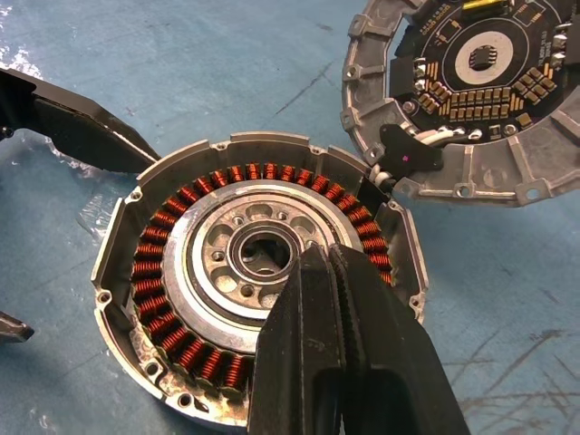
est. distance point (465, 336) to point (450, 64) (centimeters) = 9.5
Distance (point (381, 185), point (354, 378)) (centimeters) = 7.6
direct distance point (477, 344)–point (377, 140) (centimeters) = 8.1
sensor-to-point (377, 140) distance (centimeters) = 12.7
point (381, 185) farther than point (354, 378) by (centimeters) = 6.2
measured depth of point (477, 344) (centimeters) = 12.6
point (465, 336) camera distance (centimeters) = 12.8
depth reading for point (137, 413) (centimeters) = 10.8
